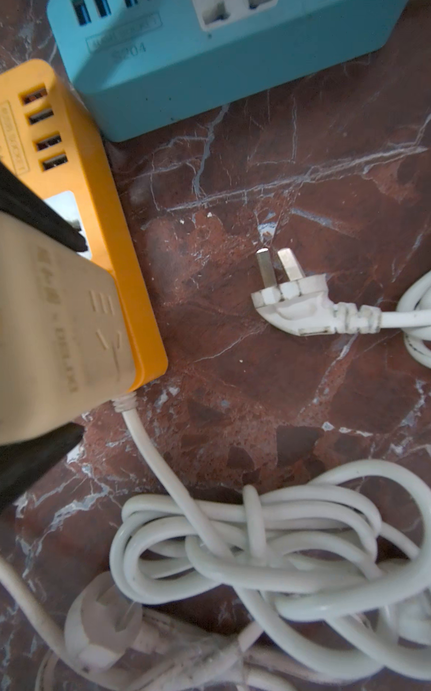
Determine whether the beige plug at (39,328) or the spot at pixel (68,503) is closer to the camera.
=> The beige plug at (39,328).
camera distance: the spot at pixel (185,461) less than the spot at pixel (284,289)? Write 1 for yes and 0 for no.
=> 0
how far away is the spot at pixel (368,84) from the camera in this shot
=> ~13.2 centimetres.
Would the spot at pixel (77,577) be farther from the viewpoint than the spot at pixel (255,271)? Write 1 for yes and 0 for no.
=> 1
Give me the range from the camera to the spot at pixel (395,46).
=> ~13.0 centimetres.
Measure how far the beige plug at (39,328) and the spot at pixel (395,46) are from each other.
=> ~22.0 centimetres.
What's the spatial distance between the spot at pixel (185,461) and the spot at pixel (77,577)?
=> ~10.5 centimetres.
